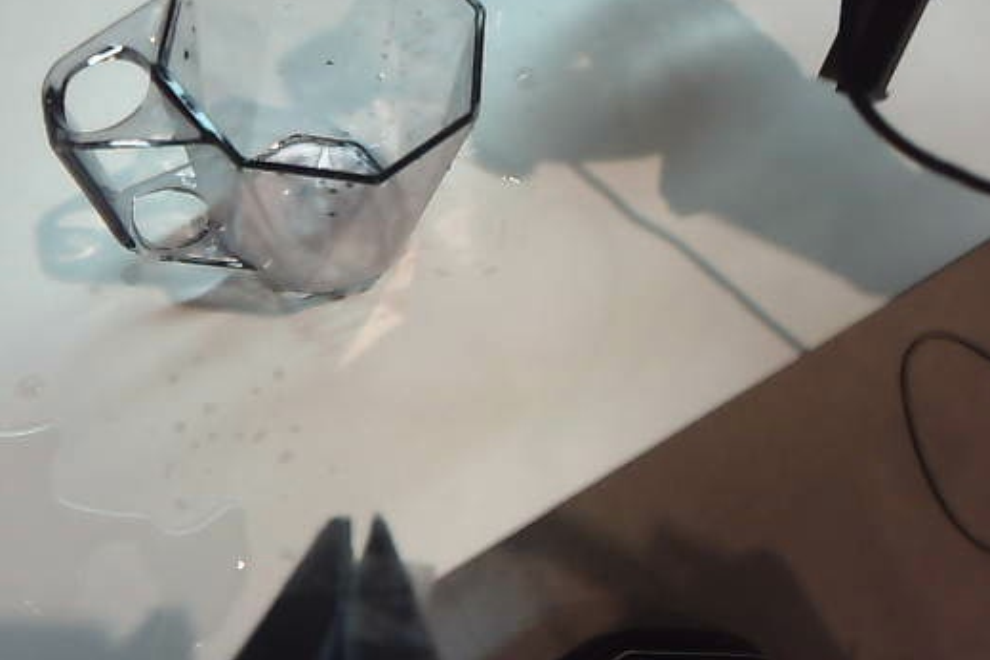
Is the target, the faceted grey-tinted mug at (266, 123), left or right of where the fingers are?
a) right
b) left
b

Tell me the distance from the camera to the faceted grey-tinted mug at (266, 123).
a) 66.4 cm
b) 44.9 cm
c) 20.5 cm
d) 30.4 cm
d

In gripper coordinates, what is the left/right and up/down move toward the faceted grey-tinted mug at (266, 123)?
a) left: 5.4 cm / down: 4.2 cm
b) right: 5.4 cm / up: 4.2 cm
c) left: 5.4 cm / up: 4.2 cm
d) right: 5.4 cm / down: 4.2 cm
a

